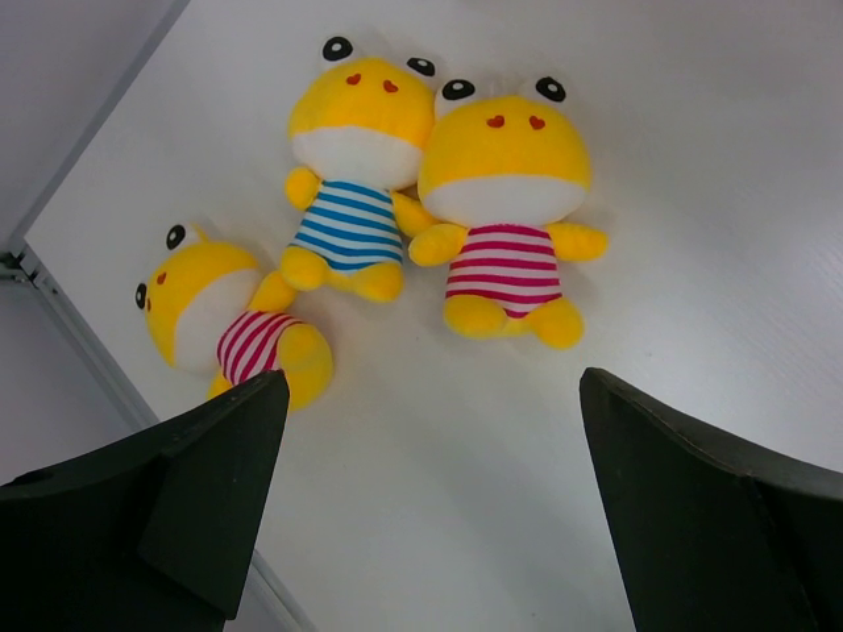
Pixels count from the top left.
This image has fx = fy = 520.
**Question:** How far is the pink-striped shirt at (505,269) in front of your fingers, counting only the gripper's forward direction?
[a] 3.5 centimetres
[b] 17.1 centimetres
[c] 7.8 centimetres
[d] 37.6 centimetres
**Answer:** [b] 17.1 centimetres

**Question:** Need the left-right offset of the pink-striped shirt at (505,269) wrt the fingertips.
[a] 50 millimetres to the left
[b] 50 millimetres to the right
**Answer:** [b] 50 millimetres to the right

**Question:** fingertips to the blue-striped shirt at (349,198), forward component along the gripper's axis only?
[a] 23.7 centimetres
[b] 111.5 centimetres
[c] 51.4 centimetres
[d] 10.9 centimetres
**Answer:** [a] 23.7 centimetres

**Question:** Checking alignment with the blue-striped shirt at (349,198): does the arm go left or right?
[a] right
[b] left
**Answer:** [b] left

